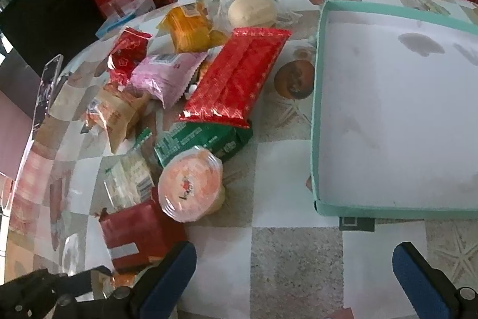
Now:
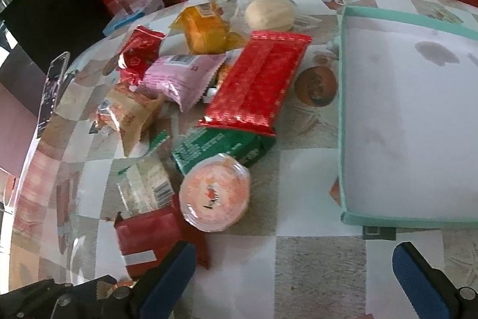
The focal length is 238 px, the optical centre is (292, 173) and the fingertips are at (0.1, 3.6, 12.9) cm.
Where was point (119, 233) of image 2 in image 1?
[104, 227]
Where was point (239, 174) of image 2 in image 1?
[212, 165]
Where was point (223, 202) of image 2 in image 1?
[196, 192]
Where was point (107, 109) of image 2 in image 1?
[95, 108]
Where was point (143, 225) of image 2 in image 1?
[124, 218]
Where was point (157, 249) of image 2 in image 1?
[139, 241]
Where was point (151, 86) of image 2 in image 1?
[137, 85]
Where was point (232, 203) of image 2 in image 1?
[205, 193]
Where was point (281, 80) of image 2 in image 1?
[257, 74]
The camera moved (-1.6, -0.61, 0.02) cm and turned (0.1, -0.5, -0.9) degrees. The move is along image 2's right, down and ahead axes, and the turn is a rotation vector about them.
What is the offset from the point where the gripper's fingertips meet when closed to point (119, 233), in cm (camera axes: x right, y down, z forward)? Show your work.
Match in image 1: (104, 227)
Lens distortion: too large to triangulate
Depth ~ 13.1 cm
Right of the camera ~ -12.2 cm
Down from the camera ~ 4.3 cm
From the fingertips = (right, down, depth) - fingertips = (-12.2, 4.3, 13.1) - (0.1, 3.6, 12.9) = (-12.3, 0.7, 0.2) cm
Would closing now pinch that exact spot? no
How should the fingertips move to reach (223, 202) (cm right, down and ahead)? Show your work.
Match in image 1: (196, 192)
Lens distortion: too large to triangulate
Depth ~ 13.6 cm
Right of the camera ~ -4.1 cm
Down from the camera ~ 1.7 cm
From the fingertips = (right, down, depth) - fingertips = (-4.1, 1.7, 13.6) - (0.1, 3.6, 12.9) = (-4.2, -1.9, 0.7) cm
Would closing now pinch that exact spot? maybe
